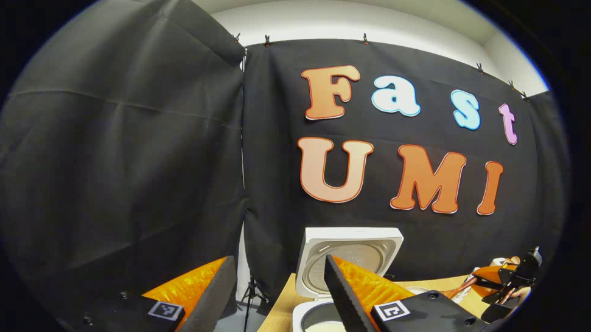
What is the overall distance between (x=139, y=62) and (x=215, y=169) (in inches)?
21.26

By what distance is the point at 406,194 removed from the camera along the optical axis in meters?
0.718

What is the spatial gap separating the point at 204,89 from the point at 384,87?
2.441ft

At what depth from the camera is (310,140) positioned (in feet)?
2.735

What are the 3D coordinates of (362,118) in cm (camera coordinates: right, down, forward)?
(28.6, -23.2, 77.2)

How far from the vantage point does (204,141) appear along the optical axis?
648 millimetres

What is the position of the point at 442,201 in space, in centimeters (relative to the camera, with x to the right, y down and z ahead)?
(65.0, 16.1, 66.3)

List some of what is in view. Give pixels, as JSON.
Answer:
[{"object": "rice cooker", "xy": [337, 324]}]

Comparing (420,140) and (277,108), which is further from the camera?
(277,108)

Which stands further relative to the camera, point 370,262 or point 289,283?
point 289,283

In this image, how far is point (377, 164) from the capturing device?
756mm

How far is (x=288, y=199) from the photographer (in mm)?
911

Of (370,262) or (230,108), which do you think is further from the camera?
(230,108)

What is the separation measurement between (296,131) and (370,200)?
18.29 inches

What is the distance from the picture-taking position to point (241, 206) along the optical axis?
0.911m

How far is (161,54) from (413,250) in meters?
1.290

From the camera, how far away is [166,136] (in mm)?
470

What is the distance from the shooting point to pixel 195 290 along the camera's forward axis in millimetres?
81
